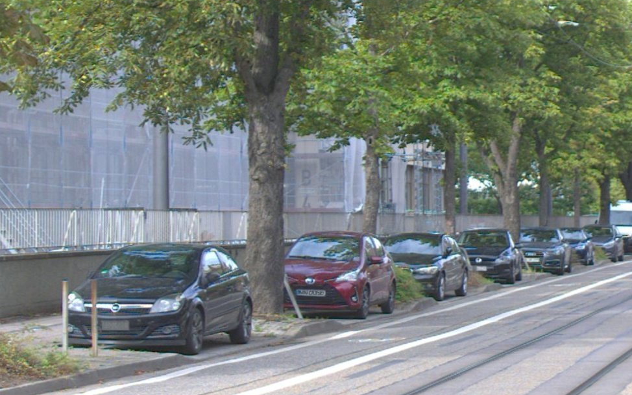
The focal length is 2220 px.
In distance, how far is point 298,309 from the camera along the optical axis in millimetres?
34644

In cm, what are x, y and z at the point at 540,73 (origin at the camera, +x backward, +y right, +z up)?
(-6131, 621, 339)

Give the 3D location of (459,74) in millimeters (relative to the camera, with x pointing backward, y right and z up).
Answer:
(-54023, 3491, 2966)

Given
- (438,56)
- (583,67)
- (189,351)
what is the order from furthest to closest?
1. (583,67)
2. (438,56)
3. (189,351)

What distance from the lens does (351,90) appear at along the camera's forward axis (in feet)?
140

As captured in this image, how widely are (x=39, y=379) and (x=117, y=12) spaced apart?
9.46 m

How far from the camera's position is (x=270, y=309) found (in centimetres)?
3444

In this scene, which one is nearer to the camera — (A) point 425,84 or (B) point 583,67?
(A) point 425,84

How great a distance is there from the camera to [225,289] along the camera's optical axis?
29.1 meters

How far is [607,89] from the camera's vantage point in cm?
7325

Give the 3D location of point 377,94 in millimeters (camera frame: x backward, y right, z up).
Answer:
(-46904, 1293, 2154)

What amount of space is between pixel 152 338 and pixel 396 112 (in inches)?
683

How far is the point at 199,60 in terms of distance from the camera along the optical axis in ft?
108

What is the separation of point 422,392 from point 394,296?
62.9 ft

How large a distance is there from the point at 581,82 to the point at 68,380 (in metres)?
45.2

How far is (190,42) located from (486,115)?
20755 millimetres

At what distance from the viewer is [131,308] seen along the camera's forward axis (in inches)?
1107

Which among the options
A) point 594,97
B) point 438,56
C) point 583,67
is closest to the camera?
point 438,56

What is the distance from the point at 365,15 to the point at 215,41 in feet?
32.8

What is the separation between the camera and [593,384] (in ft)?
67.7

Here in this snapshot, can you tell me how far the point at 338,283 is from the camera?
125ft

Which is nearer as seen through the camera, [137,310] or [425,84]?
[137,310]

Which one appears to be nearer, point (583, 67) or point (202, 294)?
point (202, 294)
